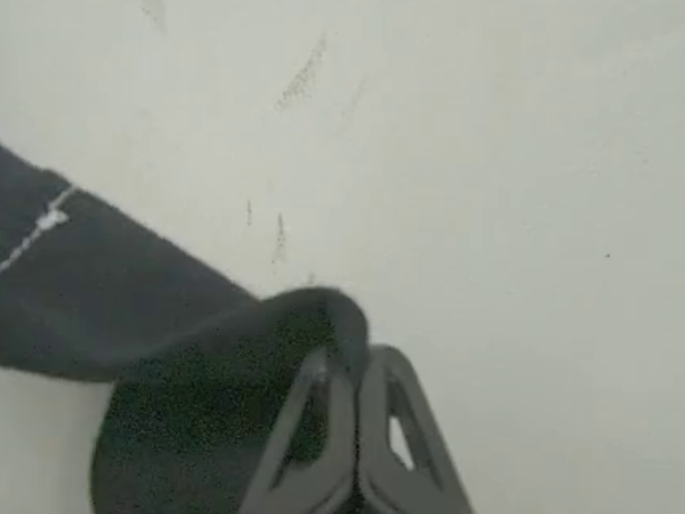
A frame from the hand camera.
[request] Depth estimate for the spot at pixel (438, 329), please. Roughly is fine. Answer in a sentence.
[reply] The depth is 24 cm.
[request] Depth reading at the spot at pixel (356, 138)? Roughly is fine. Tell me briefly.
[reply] About 23 cm from the camera.
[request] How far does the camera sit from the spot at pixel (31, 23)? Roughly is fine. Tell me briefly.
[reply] About 27 cm.
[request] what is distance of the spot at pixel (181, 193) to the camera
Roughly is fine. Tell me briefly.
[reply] About 26 cm from the camera.
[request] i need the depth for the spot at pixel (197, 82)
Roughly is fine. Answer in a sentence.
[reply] Its depth is about 25 cm.
